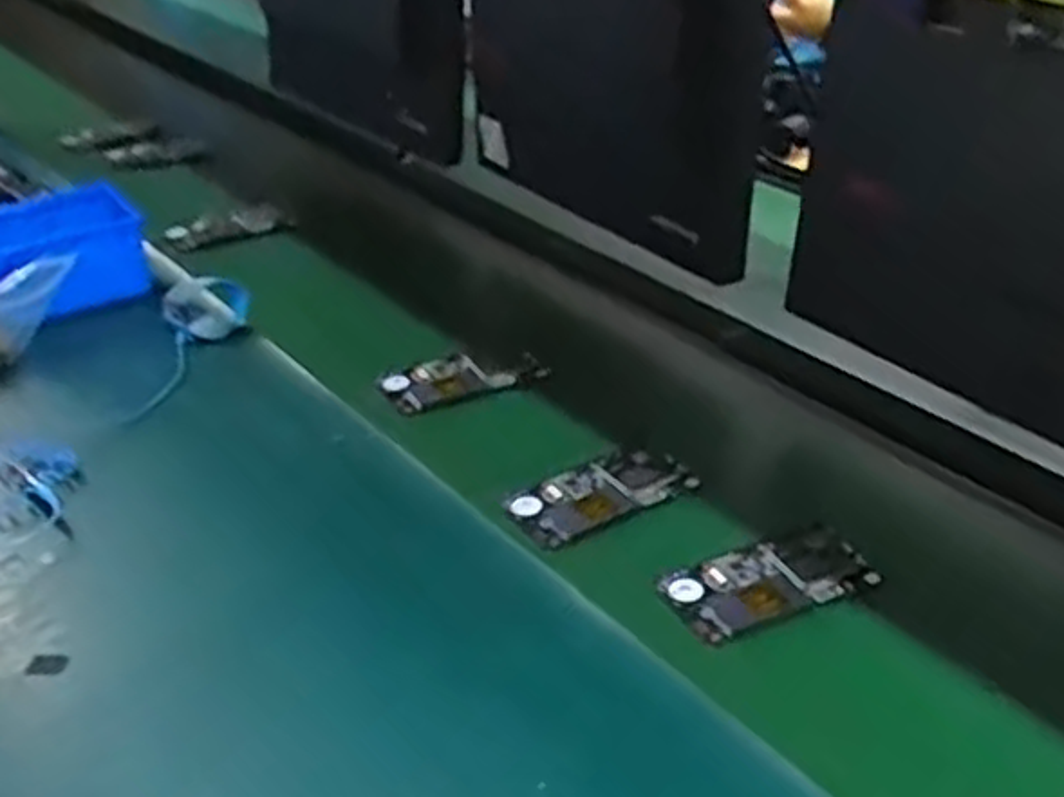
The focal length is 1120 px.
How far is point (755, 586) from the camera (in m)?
0.67
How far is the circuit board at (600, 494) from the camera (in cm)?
74.5
